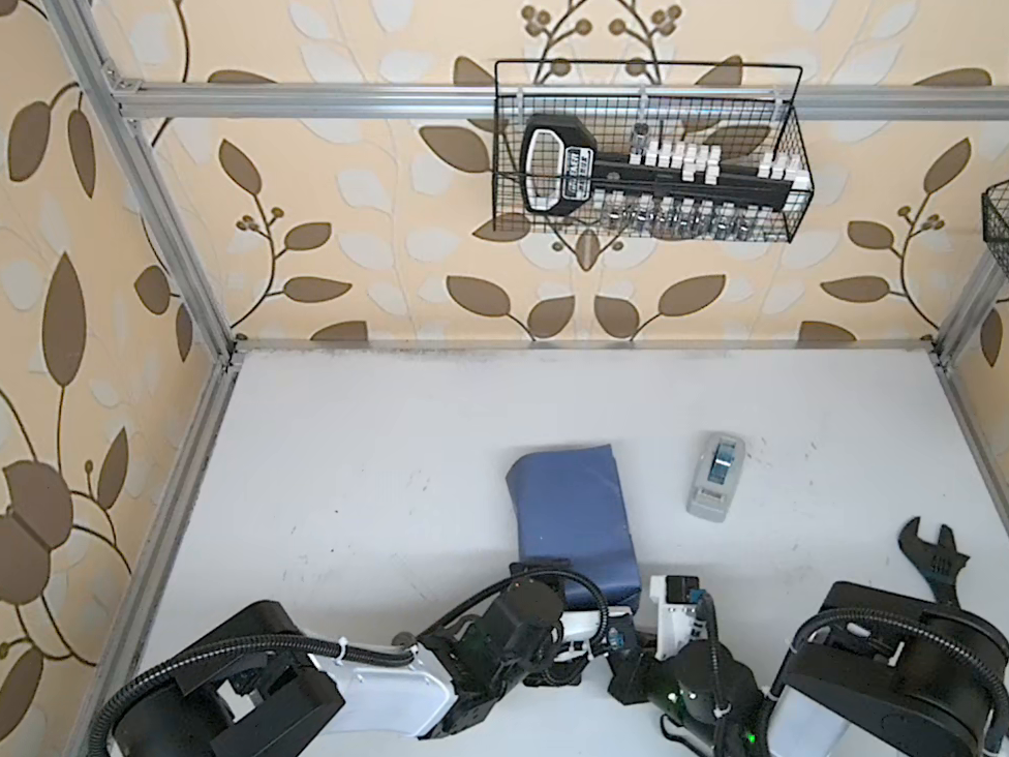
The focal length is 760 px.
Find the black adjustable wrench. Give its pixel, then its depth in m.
(939, 564), 0.967 m
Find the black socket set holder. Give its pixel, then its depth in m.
(563, 173), 0.859 m
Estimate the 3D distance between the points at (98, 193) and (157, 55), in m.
0.18
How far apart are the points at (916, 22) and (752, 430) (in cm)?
54.1
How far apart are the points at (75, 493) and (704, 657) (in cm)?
73.6
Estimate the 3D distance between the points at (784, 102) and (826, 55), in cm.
7.1
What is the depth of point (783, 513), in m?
1.03
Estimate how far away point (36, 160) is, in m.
0.83
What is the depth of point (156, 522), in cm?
108.6
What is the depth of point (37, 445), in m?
0.83
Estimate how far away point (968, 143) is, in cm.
99.0
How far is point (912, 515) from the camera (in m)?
1.01
